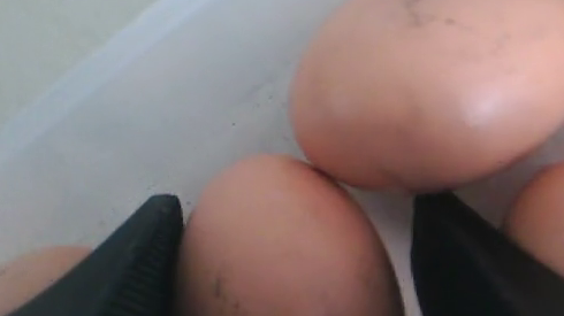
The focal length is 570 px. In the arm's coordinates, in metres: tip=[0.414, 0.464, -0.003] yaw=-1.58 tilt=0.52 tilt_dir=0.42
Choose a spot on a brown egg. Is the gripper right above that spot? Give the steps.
Brown egg: at (288, 287)
Spot straight below the gripper: (298, 235)
Error right in the picture ≈ 0.005 m
Error up in the picture ≈ -0.002 m
Picture right, in the arm's axes = (cos(yaw), sin(yaw)) = (cos(-1.58), sin(-1.58)) = (-0.009, -1.000)
Picture up, in the arm's axes = (-sin(yaw), cos(yaw)) = (1.000, -0.009)
Move = error right × picture right + error up × picture up = 0.005 × (-0.009, -1.000) + (-0.002) × (1.000, -0.009) = (-0.002, -0.005) m
New position = tip + move = (0.414, 0.464) + (-0.002, -0.005) = (0.412, 0.459) m
Length of the move = √((-0.002)² + (-0.005)²) = 0.005 m
Lined up (within 0.02 m)? 0.005 < 0.02, so yes
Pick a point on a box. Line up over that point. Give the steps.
Box: at (183, 94)
Spot straight below the gripper: (298, 235)
Error right in the picture ≈ -0.036 m
Error up in the picture ≈ 0.032 m
Picture right, in the arm's axes = (cos(yaw), sin(yaw)) = (cos(-1.58), sin(-1.58)) = (-0.009, -1.000)
Picture up, in the arm's axes = (-sin(yaw), cos(yaw)) = (1.000, -0.009)
Move = error right × picture right + error up × picture up = -0.036 × (-0.009, -1.000) + 0.032 × (1.000, -0.009) = (0.032, 0.036) m
New position = tip + move = (0.414, 0.464) + (0.032, 0.036) = (0.446, 0.500) m
Length of the move = √(0.032² + 0.036²) = 0.048 m
Already lined up (within 0.02 m)? 0.048 ≥ 0.02, so no
